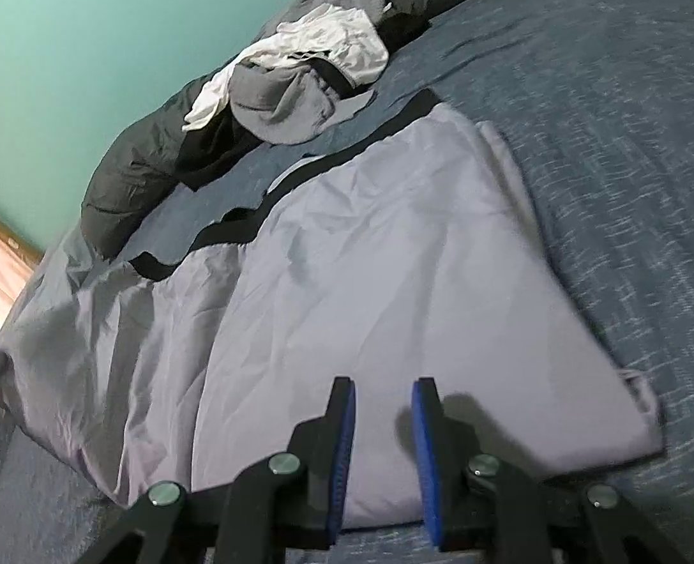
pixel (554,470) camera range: 11 cm
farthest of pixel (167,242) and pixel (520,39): Pixel (167,242)
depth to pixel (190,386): 28 cm
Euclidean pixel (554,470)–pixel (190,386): 25 cm
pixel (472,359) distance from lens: 14 cm
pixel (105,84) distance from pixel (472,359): 146 cm
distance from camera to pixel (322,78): 58 cm
